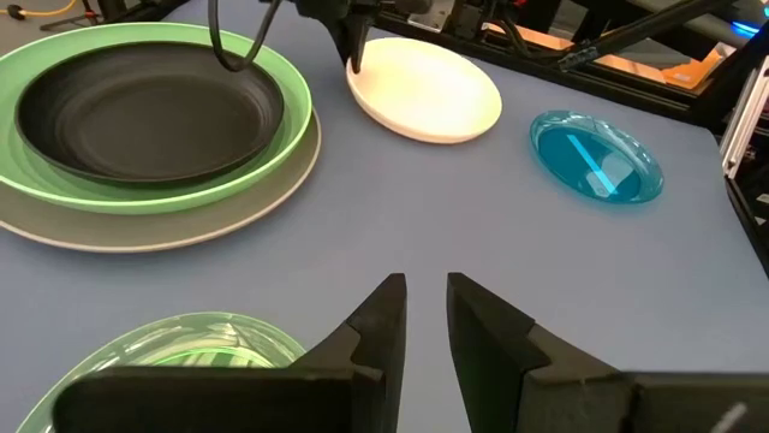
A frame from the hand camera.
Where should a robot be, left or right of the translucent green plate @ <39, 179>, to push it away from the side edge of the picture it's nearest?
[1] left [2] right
[1]
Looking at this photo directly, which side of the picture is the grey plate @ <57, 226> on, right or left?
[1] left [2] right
[1]
